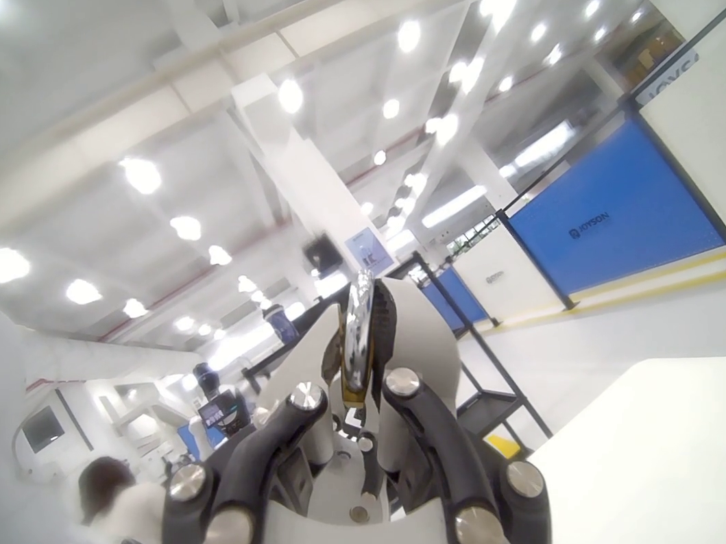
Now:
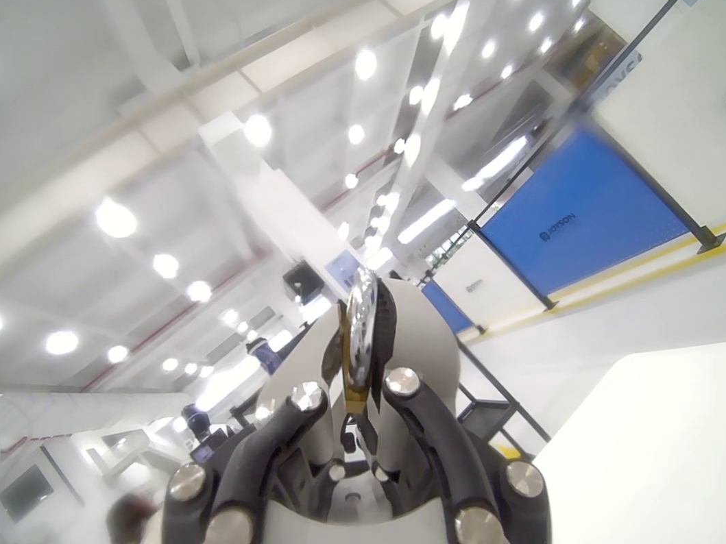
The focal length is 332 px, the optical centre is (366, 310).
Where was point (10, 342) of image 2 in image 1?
[32, 287]
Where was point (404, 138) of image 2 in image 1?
[440, 117]
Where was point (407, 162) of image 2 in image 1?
[439, 143]
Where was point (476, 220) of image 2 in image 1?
[504, 210]
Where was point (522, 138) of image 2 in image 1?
[563, 129]
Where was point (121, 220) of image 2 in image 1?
[148, 176]
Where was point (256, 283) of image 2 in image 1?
[275, 252]
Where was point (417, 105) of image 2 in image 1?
[456, 84]
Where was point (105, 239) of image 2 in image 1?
[131, 194]
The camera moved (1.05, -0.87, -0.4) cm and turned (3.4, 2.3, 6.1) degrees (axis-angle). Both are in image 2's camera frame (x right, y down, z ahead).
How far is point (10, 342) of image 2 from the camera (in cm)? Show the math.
Same point in image 1: (32, 287)
Lens distortion: too large to triangulate
Depth ~ 330.6 cm
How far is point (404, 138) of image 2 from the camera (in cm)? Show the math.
Same point in image 1: (440, 117)
Lens distortion: small
Corrected for the turn = (440, 117) rotated by (-3.4, -2.3, -6.1) degrees = (405, 138)
Shift in x = 405 - 404 = 1 px, too small to triangulate
Depth ~ 510.6 cm
